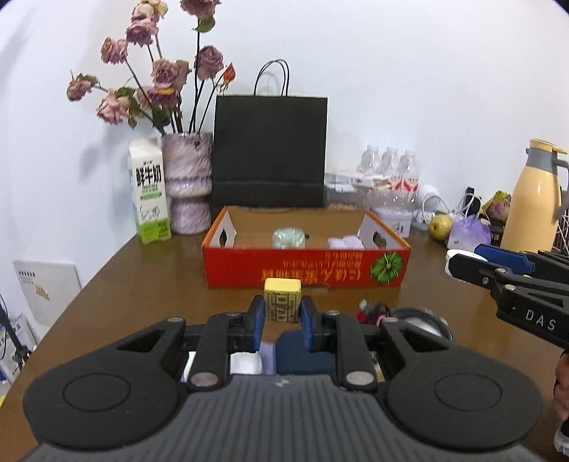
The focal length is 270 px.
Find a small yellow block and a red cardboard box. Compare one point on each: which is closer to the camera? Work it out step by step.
Small yellow block: at (281, 292), depth: about 14.2 cm
Red cardboard box: at (240, 255), depth: about 37.8 cm
Compare the depths: 14.2 < 37.8
Answer: small yellow block
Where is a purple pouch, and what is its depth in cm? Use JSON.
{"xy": [469, 231], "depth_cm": 51.5}
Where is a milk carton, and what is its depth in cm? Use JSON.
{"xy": [145, 154], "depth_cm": 49.5}
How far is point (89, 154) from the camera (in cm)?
61.1
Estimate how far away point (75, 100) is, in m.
0.404
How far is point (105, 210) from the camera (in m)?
0.677
